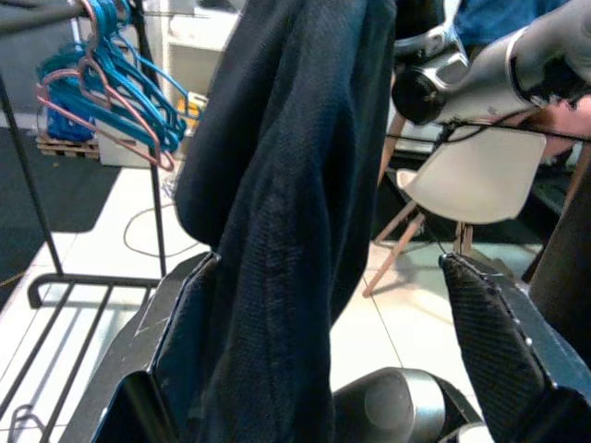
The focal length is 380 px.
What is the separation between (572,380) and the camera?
65 millimetres

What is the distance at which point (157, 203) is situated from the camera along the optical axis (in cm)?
89.8

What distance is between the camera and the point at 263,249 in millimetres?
85

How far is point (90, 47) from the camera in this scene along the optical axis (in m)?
0.570

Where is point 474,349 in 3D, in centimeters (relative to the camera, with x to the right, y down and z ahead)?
(4.1, 3.0, 8.8)

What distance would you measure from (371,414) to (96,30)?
0.630m

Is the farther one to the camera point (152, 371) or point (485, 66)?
point (485, 66)

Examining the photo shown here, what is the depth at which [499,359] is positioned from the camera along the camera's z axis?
7.8 centimetres

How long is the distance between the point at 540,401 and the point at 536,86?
31.5cm

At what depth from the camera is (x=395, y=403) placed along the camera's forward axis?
1.196 ft

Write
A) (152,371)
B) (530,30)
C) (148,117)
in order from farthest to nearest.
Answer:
(148,117)
(530,30)
(152,371)

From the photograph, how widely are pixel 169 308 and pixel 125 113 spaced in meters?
0.646

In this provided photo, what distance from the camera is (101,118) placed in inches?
24.88

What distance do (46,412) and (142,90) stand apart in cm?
75.3

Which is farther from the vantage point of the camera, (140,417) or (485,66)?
(485,66)

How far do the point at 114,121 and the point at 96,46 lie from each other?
0.372 ft

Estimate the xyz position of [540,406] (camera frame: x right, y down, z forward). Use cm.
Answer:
(4.3, 3.3, 6.6)

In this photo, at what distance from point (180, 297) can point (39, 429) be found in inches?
40.21

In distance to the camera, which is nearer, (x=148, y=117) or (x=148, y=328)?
(x=148, y=328)

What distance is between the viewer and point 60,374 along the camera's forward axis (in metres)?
0.915

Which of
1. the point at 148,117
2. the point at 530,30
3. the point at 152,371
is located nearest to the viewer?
the point at 152,371

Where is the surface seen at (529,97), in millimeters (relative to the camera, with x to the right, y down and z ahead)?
(194, -103, 315)

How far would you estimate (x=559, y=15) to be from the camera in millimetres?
278
